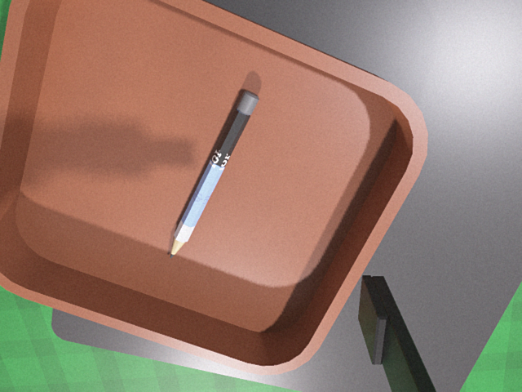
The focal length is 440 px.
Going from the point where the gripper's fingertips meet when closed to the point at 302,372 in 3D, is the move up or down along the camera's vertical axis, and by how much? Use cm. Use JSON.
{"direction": "down", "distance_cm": 8.6}

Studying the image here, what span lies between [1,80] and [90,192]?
0.070m

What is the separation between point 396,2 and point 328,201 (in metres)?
0.099

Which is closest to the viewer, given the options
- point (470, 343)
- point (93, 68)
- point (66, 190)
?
point (93, 68)

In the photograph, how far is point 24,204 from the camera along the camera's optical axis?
0.772 feet

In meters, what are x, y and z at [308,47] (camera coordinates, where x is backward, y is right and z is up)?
(-0.176, 0.019, 0.060)

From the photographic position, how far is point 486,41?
202mm

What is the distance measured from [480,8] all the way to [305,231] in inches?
5.26

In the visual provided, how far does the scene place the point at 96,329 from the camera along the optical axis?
10.59 inches

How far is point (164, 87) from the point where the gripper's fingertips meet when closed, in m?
0.127

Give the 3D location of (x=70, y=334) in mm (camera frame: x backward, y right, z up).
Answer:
(-271, -118, -85)

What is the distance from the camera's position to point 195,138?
21.9 centimetres

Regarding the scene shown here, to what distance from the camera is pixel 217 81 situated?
0.208 metres

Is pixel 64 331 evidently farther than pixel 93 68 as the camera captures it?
Yes

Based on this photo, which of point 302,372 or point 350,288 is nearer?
point 350,288

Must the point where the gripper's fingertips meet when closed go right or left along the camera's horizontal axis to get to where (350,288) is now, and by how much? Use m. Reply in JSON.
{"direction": "right", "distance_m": 0.066}

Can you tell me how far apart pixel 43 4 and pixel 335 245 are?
0.179 m

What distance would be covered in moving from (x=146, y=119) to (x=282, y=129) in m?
0.067

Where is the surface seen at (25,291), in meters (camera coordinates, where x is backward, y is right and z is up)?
(-0.224, -0.120, -0.049)

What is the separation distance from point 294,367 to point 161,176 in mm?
125

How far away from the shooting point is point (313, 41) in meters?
0.204

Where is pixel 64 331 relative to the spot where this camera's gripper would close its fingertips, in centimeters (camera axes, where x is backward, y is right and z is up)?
(-15.7, -9.9, -5.7)

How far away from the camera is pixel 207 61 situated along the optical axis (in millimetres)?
205

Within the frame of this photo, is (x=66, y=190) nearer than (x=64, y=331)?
Yes

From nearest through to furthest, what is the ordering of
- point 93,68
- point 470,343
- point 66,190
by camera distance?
point 93,68, point 66,190, point 470,343

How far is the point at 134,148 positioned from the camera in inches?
8.73

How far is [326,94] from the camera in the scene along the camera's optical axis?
20.9cm
